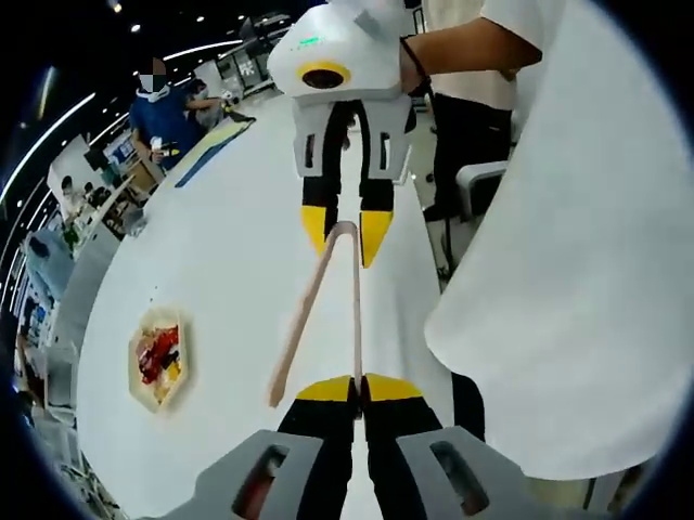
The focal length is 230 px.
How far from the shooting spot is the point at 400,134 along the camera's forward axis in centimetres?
13.3

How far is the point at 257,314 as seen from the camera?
323 mm

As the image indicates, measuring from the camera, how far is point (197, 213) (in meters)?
0.531

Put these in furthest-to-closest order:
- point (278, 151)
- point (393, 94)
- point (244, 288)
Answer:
point (278, 151)
point (244, 288)
point (393, 94)

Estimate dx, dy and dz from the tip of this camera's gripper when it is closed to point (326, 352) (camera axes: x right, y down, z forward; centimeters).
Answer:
(-3.0, 5.7, 15.3)

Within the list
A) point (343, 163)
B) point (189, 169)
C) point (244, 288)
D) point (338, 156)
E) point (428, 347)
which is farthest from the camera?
point (189, 169)

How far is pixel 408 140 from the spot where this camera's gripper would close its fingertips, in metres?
0.142

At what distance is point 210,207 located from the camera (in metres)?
0.530

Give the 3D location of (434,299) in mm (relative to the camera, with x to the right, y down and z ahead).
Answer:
(109, 42, 292)

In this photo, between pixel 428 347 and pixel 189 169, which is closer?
pixel 428 347

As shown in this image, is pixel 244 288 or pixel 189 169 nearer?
pixel 244 288

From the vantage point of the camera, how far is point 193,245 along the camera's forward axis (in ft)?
1.495

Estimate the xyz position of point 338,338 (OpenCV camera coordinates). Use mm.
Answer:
(-18, 90, 285)

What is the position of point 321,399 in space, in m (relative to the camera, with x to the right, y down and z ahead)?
(-0.013, 0.053, 0.081)

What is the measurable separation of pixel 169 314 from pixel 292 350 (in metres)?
0.371

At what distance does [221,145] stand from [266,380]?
105.7cm

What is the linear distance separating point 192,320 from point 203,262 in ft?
0.435

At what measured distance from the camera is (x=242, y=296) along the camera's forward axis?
0.347 m

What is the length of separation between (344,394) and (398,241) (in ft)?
0.974

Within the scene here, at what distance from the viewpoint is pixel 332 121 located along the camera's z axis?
14.5cm

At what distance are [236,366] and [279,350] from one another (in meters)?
0.075

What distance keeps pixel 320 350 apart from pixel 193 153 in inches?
52.58

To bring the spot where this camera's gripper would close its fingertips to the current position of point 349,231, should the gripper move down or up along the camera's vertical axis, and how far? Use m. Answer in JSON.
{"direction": "up", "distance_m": 0.080}

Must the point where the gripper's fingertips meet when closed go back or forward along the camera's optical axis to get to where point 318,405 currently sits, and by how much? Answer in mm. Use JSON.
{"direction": "back", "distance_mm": 48}

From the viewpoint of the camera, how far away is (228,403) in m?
0.249

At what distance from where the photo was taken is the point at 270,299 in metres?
0.335

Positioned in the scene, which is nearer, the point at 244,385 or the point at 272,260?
the point at 244,385
